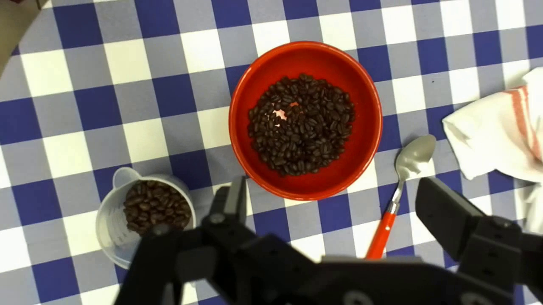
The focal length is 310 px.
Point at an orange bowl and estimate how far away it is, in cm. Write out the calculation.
Location: (305, 187)
Opposite edges: (271, 192), (339, 49)
Apparent size = sqrt((339 - 271)^2 + (192 - 49)^2) = 158 px
Actual size ≈ 16.6 cm
Depth = focal length * actual size / apparent size = 310 * 16.6 / 158 = 32.6 cm
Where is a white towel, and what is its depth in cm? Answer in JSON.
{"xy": [488, 131], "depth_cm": 40.3}
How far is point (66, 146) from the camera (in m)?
0.333
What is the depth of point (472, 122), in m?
0.399
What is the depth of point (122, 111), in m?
0.340
